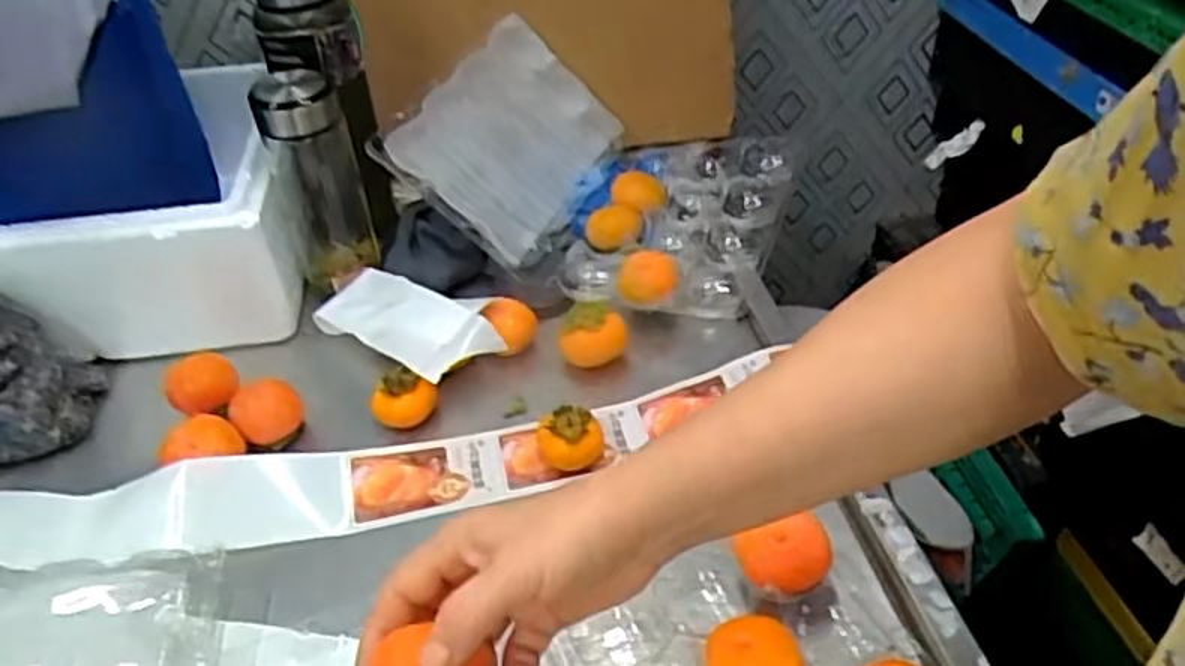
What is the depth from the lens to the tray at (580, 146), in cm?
75.5
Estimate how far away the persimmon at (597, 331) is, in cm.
68.5
